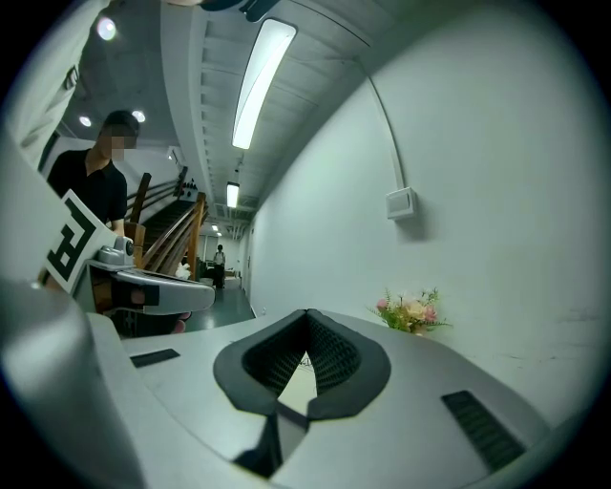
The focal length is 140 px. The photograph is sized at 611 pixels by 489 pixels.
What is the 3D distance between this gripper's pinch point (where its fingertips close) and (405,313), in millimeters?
316

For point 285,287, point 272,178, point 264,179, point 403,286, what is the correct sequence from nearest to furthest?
point 403,286 → point 285,287 → point 272,178 → point 264,179

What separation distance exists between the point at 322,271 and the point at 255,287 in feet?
7.198

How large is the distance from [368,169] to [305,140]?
95.3 cm

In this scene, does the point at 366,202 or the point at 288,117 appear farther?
the point at 288,117

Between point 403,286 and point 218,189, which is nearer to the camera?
point 403,286

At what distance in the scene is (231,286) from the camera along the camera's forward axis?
13.060 ft

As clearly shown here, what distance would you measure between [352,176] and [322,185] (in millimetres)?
272

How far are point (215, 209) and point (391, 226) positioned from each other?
14.191ft

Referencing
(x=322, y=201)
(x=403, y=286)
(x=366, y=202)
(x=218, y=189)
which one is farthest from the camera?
(x=218, y=189)

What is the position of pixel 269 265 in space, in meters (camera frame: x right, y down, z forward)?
(-0.480, 0.314, 1.778)

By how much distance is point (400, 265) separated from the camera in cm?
41.1

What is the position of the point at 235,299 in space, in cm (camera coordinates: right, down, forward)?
(-174.1, 140.3, 312.7)

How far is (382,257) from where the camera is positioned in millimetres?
474

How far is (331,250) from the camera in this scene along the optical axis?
0.735 meters

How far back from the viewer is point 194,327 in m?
1.677

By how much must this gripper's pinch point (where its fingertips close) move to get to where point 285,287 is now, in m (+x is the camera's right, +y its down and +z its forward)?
(-0.185, 0.353, 1.131)

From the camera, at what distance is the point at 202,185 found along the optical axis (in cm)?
235.1

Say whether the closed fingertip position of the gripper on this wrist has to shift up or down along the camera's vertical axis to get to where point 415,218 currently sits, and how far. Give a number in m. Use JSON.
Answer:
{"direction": "up", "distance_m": 0.123}

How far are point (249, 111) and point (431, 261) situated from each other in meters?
1.437

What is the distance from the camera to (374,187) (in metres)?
0.524

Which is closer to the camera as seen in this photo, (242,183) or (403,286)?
(403,286)

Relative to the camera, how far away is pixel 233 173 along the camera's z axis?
2335 mm

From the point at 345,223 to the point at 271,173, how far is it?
2177mm

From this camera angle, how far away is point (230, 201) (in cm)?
278.4

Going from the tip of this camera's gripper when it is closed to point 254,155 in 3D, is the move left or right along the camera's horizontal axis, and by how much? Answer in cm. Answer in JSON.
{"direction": "left", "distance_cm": 77.6}

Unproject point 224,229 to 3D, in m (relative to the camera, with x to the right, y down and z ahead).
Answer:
(-2.519, -0.352, 4.032)
